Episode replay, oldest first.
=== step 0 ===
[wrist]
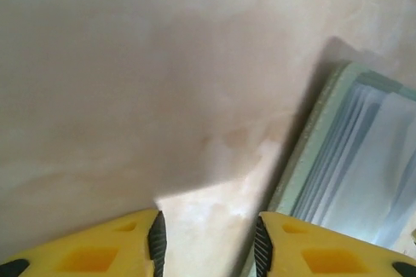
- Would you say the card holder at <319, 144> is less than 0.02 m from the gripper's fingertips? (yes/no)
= no
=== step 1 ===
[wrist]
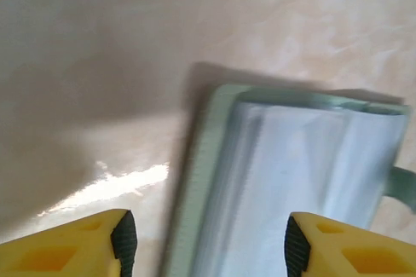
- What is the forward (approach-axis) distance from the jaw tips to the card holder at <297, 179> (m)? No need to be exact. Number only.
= 0.05
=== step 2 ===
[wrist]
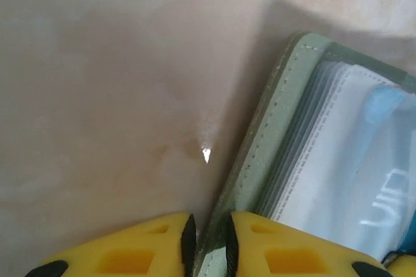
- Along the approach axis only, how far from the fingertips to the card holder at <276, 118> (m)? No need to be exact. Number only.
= 0.01
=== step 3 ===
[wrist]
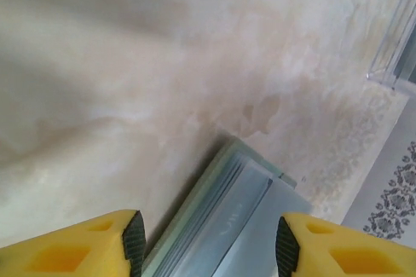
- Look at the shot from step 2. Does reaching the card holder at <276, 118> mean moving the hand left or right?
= right
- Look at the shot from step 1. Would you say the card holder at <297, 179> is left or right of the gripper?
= right
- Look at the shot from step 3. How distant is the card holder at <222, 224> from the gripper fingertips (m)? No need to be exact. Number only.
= 0.10
